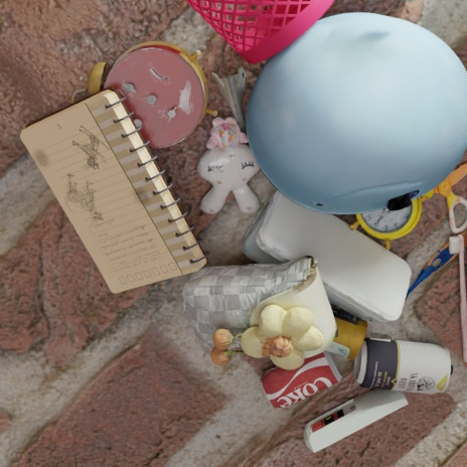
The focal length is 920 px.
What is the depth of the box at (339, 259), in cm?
115.1
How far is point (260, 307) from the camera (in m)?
1.000
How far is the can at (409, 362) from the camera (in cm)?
118.4
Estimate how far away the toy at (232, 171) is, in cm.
109.4
